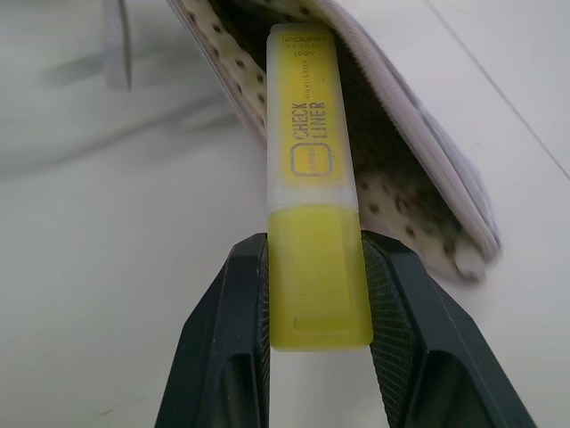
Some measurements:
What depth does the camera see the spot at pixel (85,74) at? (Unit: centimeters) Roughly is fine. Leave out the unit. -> 18
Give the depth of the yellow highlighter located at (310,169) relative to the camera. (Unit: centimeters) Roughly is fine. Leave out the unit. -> 10
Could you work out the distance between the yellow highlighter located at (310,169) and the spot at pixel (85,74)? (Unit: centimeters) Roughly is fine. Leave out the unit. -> 15
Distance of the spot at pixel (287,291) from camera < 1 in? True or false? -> false
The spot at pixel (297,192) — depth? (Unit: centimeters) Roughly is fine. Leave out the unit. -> 9
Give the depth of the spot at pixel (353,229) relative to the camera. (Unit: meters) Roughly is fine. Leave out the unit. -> 0.09
